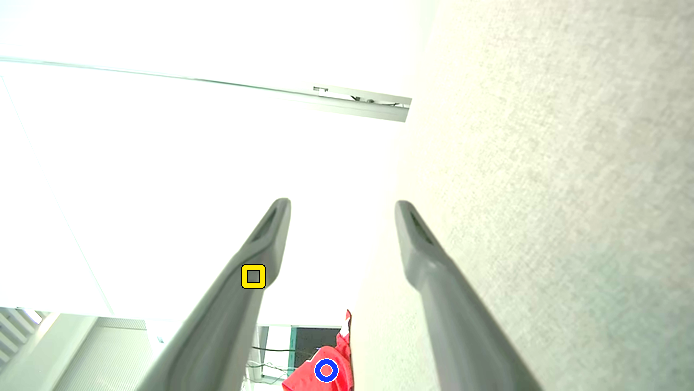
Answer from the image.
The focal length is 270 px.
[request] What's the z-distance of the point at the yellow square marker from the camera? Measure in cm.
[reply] 7.4 cm
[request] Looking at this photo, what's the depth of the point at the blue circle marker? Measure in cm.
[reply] 54.9 cm
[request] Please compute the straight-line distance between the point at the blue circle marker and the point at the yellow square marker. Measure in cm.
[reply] 59.0 cm
